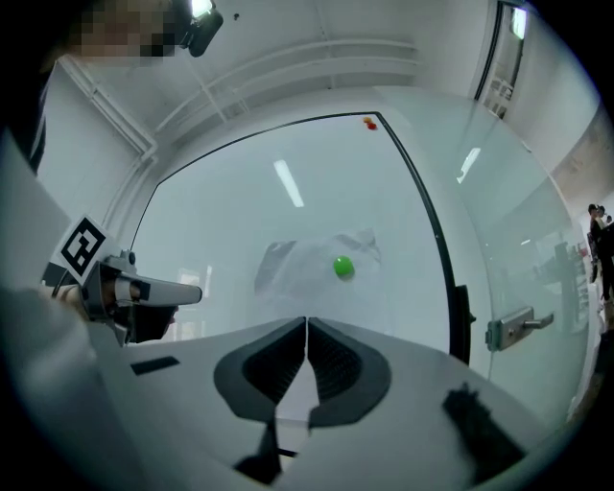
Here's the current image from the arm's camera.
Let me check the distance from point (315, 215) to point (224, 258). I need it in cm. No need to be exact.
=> It comes to 21 centimetres.
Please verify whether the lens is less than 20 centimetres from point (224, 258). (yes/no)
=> No
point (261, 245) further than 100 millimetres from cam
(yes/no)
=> Yes
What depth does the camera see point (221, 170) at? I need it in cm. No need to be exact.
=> Close to 41 centimetres.
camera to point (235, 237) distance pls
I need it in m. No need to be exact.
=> I'd estimate 0.29 metres.
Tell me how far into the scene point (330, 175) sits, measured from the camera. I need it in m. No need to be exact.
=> 0.30 metres.
